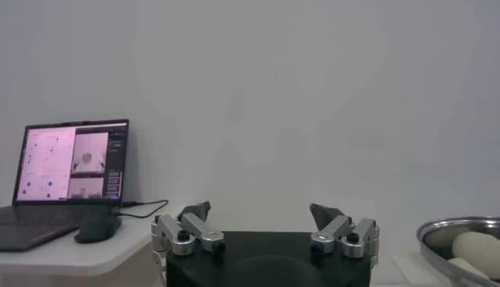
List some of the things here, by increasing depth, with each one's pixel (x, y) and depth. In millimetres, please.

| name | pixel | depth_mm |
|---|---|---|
| white egg | [461, 263] | 370 |
| metal bowl | [436, 238] | 449 |
| black computer mouse | [101, 228] | 485 |
| black laptop | [69, 175] | 735 |

